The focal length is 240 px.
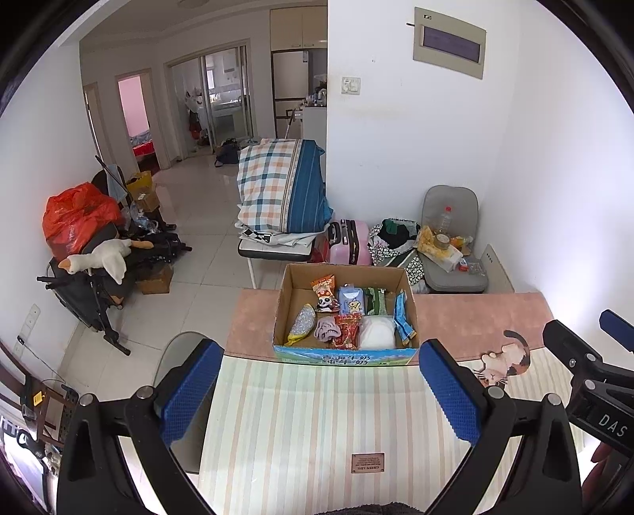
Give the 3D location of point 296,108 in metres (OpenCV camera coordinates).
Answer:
(-0.227, -1.681, 2.137)

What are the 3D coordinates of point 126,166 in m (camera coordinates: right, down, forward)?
(-2.768, -1.477, 2.455)

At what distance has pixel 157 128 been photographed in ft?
9.839

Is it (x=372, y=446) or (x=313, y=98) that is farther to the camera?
(x=313, y=98)

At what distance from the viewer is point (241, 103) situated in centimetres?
321.2

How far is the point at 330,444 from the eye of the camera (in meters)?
0.439

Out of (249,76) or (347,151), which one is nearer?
(347,151)

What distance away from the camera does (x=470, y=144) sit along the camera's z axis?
38.94 inches

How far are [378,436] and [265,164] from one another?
1319 mm

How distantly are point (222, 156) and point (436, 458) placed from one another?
402.4 centimetres

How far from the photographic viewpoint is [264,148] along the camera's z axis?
4.194 feet

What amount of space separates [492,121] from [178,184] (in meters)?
3.700

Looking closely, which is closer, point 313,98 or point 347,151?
point 347,151

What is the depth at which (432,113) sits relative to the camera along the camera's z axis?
92.1 centimetres

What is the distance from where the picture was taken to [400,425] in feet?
1.516

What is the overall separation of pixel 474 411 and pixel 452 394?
0.052ft

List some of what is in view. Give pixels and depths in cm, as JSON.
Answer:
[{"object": "grey seat", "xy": [457, 280], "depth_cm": 115.4}, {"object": "pink suitcase", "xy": [351, 242], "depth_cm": 125.7}, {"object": "purple cloth", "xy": [326, 330], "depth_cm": 56.1}, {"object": "striped cloth", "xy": [317, 416], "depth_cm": 48.6}, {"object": "white bag", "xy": [377, 334], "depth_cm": 57.3}, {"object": "red packet", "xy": [348, 330], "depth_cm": 58.7}]

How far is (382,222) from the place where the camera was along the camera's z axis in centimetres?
141.5
